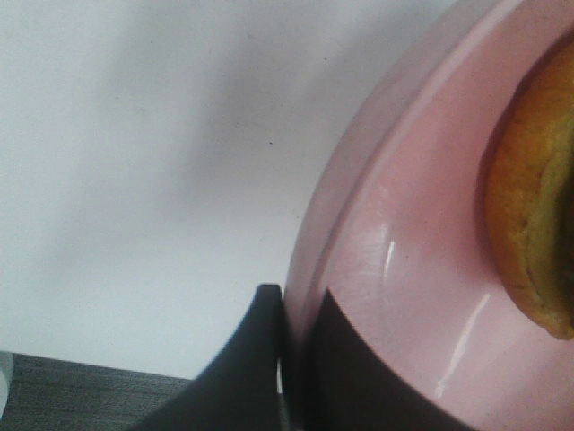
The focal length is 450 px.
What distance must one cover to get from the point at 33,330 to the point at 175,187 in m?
0.085

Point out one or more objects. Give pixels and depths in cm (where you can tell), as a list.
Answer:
- pink plate [404,233]
- burger [538,198]: 11.4 cm

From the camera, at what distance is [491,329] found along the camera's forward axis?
14.0cm

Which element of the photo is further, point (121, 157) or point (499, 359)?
point (121, 157)

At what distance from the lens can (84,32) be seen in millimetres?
165

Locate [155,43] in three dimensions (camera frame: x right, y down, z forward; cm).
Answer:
(-5.1, -6.0, 17.5)

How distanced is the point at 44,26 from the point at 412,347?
6.38 inches

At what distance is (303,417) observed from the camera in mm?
90

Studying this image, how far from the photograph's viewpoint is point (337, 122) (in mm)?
220

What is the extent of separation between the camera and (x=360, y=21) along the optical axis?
0.684ft

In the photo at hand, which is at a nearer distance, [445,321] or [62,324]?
[445,321]

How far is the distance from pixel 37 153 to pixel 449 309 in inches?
6.11

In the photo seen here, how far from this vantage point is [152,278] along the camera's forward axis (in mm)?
205

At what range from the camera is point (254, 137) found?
8.04 inches

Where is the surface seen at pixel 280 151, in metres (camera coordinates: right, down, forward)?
(-0.003, -0.022, 0.212)

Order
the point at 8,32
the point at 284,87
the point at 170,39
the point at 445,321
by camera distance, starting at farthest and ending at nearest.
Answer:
the point at 284,87 → the point at 170,39 → the point at 8,32 → the point at 445,321

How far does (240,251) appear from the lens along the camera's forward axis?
21.9 centimetres

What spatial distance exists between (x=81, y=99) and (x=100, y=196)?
0.039 meters
